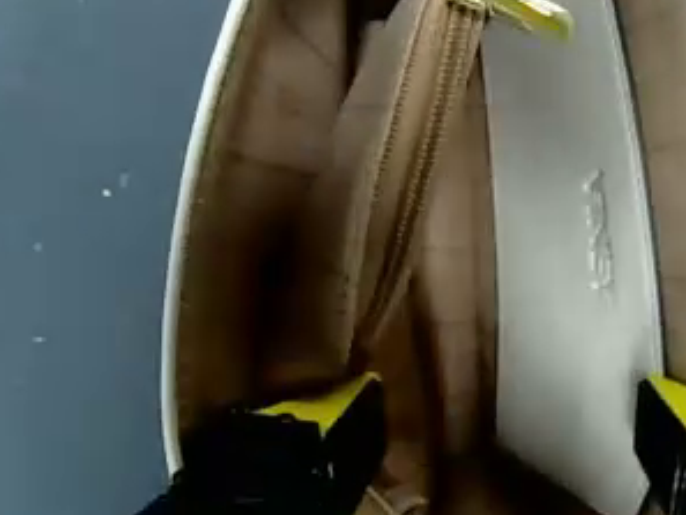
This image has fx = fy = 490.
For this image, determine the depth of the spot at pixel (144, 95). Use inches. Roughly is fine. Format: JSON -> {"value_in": 7}
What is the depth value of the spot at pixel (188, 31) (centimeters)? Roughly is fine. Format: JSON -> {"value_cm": 19}
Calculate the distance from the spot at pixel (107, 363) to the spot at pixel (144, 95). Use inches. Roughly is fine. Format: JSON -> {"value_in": 4}
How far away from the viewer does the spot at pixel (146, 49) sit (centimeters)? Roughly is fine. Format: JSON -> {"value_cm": 19}
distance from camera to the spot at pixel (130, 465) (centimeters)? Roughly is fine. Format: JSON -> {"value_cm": 19}
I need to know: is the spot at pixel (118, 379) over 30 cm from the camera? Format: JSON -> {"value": false}
